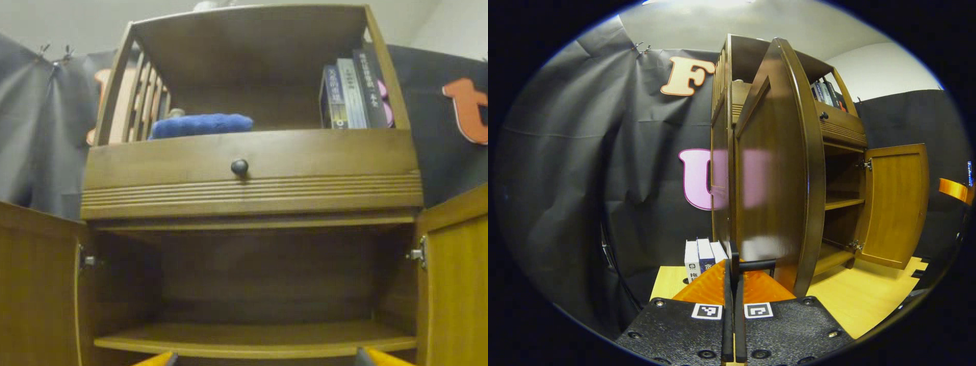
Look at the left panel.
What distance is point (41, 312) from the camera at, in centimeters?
37.0 cm.
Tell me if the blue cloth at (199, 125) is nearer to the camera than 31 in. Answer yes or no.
Yes.
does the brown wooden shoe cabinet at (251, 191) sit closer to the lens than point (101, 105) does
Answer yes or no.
Yes.
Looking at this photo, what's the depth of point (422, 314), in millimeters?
384 mm.
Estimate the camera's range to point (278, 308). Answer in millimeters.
750 mm.
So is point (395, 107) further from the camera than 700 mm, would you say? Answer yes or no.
No.
